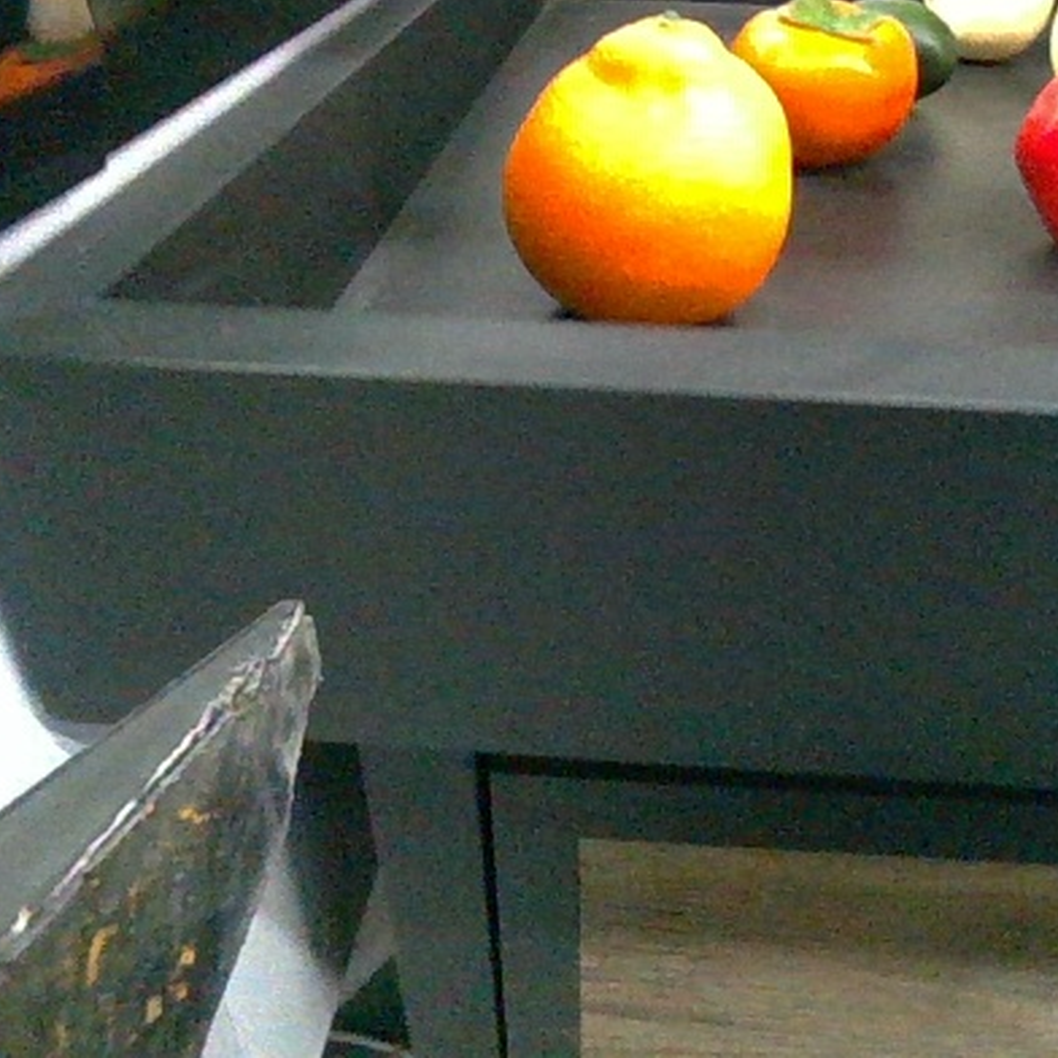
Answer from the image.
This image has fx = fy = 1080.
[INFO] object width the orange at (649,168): 8.7 centimeters
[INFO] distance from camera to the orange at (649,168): 28.5 centimeters
